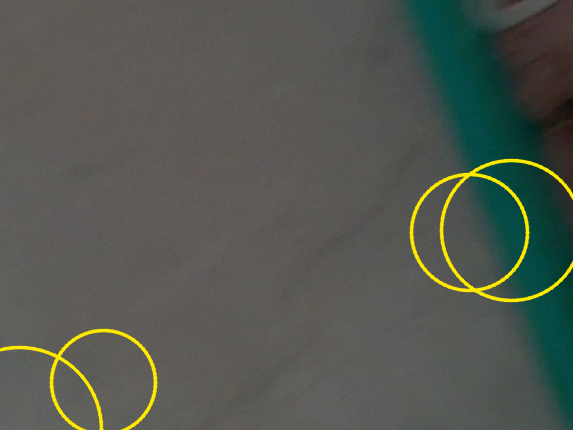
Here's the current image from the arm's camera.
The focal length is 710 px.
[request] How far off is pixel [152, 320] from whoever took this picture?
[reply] 354 mm
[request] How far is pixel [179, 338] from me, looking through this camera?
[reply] 348 mm
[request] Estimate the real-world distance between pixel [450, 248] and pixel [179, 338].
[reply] 136 mm
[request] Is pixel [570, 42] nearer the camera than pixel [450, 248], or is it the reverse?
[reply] Pixel [570, 42]
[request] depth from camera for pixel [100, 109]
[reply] 394 mm
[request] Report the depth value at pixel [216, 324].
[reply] 344 mm
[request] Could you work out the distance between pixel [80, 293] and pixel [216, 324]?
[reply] 78 mm
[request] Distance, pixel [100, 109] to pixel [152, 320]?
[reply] 124 mm
